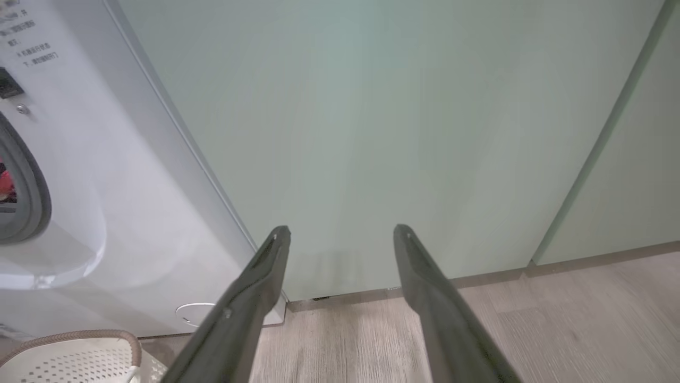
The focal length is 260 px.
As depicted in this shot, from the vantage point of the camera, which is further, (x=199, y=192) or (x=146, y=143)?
(x=199, y=192)

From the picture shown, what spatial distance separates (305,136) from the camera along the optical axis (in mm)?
251

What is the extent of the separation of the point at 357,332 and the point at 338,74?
17.92 inches

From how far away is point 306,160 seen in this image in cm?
26.9

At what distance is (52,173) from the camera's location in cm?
26.4

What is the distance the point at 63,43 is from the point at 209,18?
4.16 inches

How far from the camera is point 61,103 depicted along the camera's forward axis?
197mm

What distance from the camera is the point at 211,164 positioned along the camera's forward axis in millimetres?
264

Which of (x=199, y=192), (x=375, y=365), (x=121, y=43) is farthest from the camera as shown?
(x=375, y=365)

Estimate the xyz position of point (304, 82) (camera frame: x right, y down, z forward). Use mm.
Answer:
(-31, -112, 216)

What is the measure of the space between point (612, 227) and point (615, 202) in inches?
2.66

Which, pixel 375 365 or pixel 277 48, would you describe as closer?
pixel 277 48

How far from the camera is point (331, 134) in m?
0.251

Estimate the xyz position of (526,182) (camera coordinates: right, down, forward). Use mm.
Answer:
(227, -41, 314)

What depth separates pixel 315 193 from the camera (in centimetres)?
30.1

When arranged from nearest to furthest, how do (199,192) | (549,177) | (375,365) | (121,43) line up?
(121,43), (199,192), (549,177), (375,365)

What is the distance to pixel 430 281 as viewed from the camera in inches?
3.07

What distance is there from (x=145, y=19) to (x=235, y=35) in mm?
63

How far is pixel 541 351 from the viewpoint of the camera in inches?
17.09

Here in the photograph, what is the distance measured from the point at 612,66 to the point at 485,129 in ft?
0.400

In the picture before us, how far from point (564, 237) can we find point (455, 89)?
0.336m

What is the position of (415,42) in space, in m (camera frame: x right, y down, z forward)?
(0.059, -0.137, 0.202)

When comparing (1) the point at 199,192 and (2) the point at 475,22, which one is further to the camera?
(1) the point at 199,192
